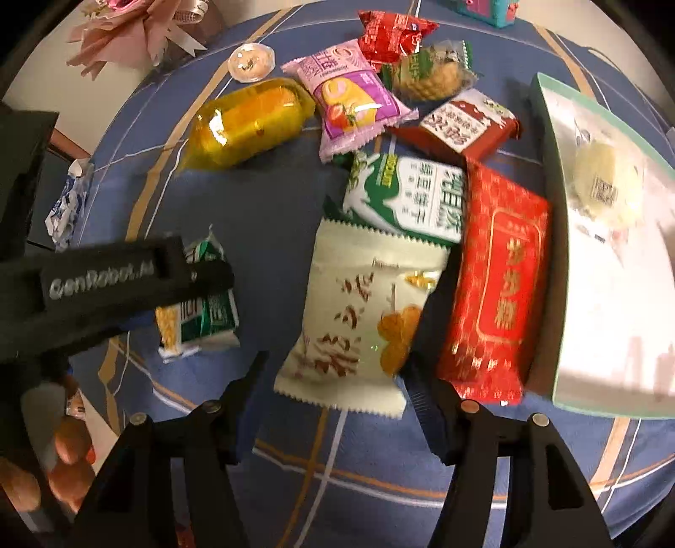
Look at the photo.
[request] Point to a red packet.
[reply] <498, 295>
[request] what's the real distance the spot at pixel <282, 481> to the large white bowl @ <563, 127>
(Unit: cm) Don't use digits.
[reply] Not in this picture
